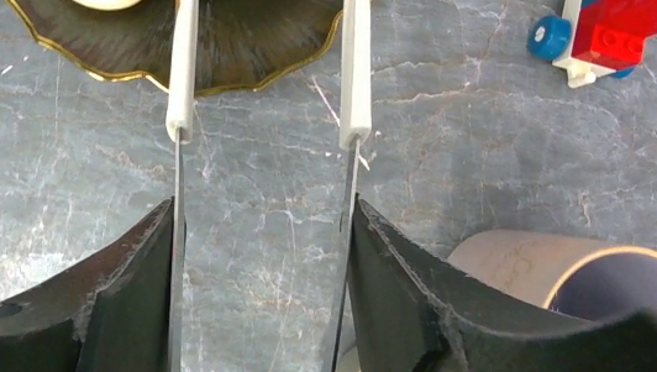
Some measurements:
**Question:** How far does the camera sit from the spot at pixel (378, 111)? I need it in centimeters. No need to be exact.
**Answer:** Maybe 35 cm.

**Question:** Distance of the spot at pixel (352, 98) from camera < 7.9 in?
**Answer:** Yes

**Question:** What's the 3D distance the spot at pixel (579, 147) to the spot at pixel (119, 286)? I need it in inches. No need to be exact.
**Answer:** Somewhere around 14 in.

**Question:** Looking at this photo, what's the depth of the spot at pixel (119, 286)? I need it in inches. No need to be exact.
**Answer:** I'd say 3 in.

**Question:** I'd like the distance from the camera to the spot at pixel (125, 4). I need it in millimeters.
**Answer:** Somewhere near 293 mm.

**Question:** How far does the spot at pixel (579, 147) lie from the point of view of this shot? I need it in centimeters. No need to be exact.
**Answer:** Approximately 37 cm.

